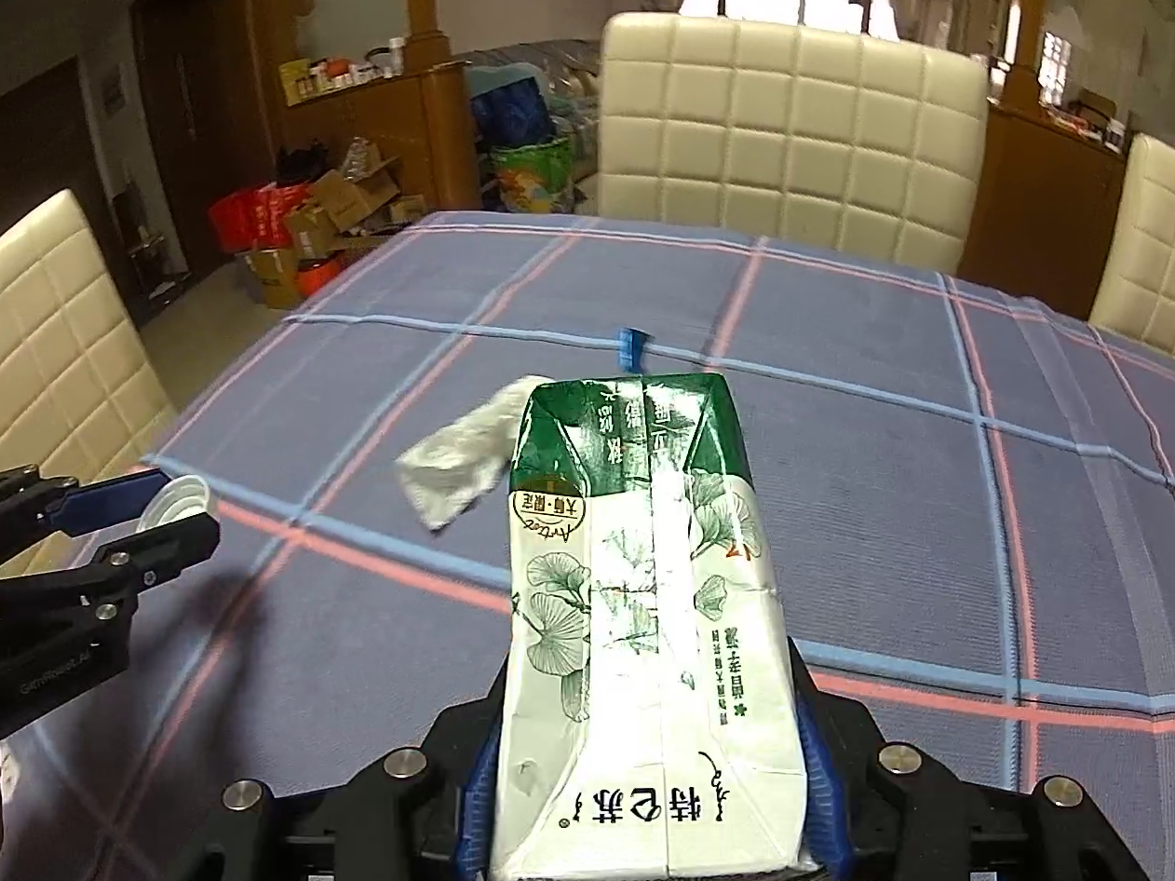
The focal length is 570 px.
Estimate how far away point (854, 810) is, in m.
0.069
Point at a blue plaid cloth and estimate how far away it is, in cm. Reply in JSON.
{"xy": [1036, 532], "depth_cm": 22.2}
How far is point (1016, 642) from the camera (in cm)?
18.5
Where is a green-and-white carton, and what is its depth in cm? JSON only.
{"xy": [649, 771], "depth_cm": 8.2}
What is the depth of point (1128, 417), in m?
0.287
